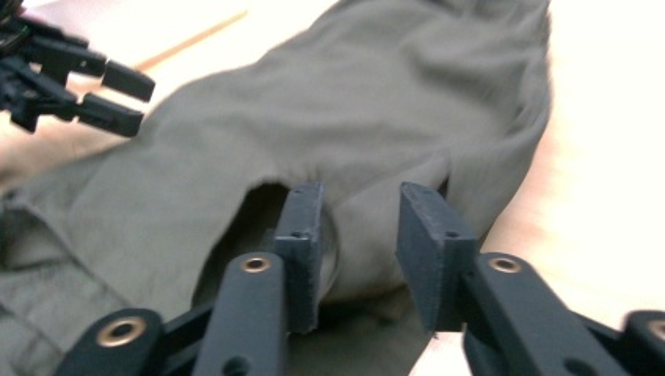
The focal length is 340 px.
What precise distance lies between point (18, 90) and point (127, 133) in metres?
0.066

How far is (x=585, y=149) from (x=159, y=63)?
44.8 centimetres

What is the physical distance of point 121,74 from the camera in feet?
0.985

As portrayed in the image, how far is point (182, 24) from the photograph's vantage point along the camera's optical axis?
453 millimetres

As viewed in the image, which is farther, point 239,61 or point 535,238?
point 239,61

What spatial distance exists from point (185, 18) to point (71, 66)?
0.217 meters

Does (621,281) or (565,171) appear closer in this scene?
(621,281)

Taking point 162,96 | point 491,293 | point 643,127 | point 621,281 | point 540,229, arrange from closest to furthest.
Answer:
point 491,293, point 621,281, point 540,229, point 643,127, point 162,96

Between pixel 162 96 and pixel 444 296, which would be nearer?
pixel 444 296

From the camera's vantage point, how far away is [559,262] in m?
0.170

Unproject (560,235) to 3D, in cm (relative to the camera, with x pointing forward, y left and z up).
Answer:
(18.0, -12.2, -2.6)

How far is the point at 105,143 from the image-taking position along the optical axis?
31.2cm

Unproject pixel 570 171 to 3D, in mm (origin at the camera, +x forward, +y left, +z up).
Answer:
(206, -145, 10)

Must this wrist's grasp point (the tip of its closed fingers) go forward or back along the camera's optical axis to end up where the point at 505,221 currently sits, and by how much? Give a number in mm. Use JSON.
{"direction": "forward", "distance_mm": 80}

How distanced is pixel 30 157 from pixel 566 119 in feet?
1.491

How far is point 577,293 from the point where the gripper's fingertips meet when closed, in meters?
0.124

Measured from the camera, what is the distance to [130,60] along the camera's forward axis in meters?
0.419

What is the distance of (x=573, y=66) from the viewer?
0.281m

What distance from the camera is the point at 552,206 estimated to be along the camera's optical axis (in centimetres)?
19.2

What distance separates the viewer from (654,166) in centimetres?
19.9

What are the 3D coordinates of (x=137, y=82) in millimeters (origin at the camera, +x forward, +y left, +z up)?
(306, 176, 95)

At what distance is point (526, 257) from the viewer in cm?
17.5

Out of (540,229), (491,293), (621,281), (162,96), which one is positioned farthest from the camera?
(162,96)

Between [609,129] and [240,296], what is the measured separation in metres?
0.266

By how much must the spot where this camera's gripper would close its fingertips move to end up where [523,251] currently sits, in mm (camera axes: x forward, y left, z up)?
(65, -91, -27)

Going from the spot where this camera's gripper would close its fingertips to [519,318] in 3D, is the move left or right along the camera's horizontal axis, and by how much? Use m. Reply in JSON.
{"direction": "right", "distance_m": 0.022}

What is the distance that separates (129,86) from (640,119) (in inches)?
15.80
